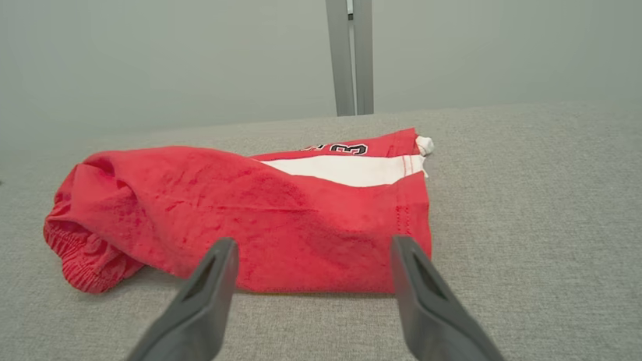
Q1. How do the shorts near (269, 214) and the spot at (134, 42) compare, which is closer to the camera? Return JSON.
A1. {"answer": "shorts near (269, 214)"}

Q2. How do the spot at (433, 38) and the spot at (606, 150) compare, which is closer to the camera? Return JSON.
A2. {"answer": "spot at (606, 150)"}

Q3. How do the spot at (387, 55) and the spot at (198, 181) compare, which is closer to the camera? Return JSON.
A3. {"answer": "spot at (198, 181)"}

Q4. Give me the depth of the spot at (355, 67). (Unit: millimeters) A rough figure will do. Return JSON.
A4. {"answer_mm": 755}

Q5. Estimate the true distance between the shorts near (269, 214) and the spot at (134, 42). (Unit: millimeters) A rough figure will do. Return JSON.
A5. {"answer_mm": 680}

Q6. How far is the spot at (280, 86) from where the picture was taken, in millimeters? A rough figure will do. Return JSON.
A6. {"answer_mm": 783}

